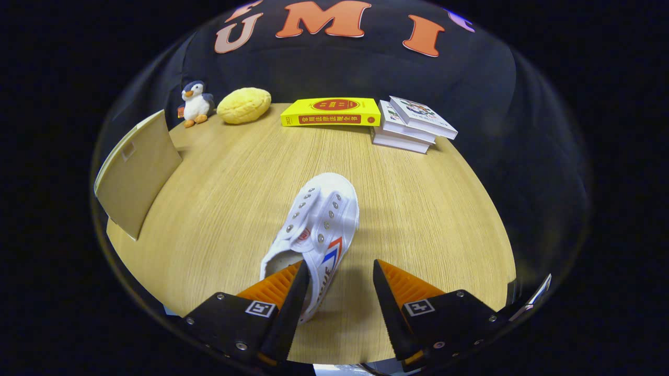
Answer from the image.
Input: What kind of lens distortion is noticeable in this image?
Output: The image has a strong fisheye distortion, with a curved view and dark edges.
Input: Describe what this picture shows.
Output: A gripper with orange and black fingers reaches over a wooden tabletop holding a shoe, some books, a penguin toy and a yellow plush-like object, with large letters on the dark backdrop behind.
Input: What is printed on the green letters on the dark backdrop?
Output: The letters aren't green; they're mostly orange.
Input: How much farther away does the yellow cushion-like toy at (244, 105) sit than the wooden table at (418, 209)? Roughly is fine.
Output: 4 inches
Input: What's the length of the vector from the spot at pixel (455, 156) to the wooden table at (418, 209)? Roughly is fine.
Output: 12 inches
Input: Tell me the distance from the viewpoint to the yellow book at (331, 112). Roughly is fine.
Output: 14 inches
